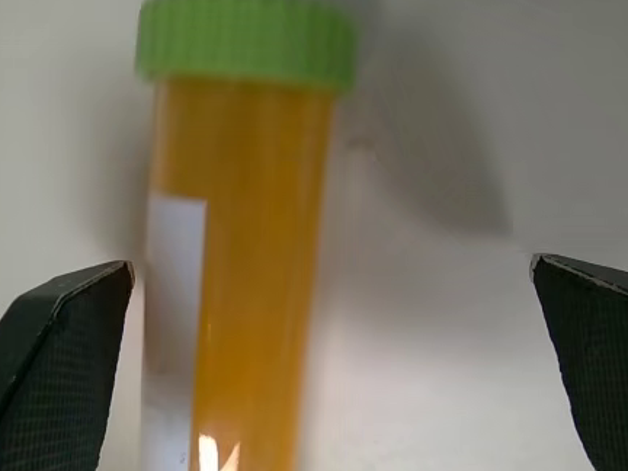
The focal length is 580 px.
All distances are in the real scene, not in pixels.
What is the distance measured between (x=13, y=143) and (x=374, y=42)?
75 millimetres

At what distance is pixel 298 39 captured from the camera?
87 millimetres

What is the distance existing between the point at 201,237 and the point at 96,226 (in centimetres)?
3.7

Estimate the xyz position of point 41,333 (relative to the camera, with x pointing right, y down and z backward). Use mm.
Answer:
(-32, 12, -65)

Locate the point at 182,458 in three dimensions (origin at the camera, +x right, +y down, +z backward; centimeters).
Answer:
(-2.2, 3.7, -9.4)

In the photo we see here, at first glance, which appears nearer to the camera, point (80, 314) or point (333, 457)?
point (80, 314)

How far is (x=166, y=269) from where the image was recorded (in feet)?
0.305

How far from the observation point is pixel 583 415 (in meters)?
0.087

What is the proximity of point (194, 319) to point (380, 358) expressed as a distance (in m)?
0.045

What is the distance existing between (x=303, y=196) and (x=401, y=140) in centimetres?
2.7

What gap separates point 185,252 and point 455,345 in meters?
0.061

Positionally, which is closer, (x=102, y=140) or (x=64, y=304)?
(x=64, y=304)

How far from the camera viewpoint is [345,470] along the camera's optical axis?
0.126 meters

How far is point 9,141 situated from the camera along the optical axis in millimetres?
113

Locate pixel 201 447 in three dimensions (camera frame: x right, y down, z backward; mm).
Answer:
(-19, 35, -94)

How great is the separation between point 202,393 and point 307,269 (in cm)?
2.8

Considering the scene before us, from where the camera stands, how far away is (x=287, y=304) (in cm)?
10.0

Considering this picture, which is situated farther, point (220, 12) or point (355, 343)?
point (355, 343)

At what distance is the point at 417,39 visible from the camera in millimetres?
109

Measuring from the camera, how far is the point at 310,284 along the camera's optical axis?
0.104m

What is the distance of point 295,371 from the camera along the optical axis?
0.337ft
